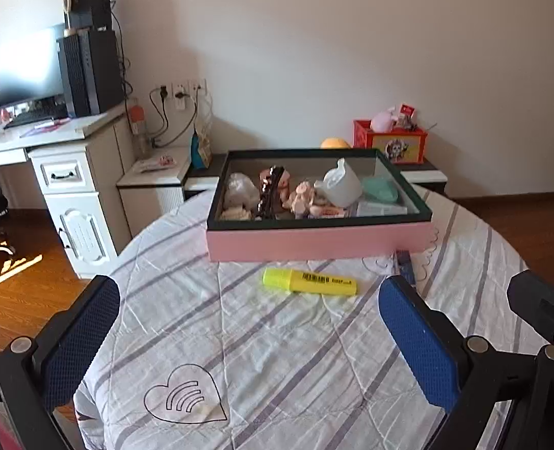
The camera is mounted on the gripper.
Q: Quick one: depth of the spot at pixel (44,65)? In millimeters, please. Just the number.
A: 1088
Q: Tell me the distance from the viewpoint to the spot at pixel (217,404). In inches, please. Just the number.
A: 8.8
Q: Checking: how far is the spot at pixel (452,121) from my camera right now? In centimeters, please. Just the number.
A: 153.6
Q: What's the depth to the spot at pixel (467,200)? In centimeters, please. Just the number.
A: 181.9
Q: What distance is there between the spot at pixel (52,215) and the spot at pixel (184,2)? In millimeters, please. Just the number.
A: 1155
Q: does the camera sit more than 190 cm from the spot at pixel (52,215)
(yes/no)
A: No.
